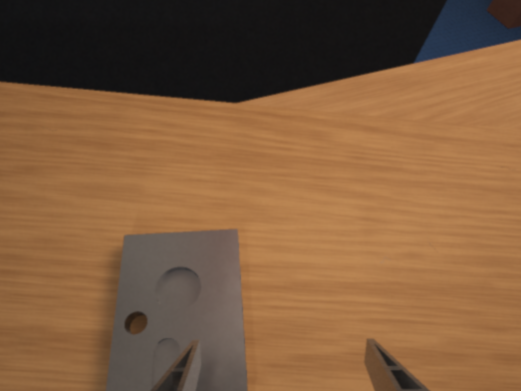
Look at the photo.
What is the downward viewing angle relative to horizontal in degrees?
57
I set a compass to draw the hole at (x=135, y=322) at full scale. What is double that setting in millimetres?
13
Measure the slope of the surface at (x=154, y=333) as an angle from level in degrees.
0
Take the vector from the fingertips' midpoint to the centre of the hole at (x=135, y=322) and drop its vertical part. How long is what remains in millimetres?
82
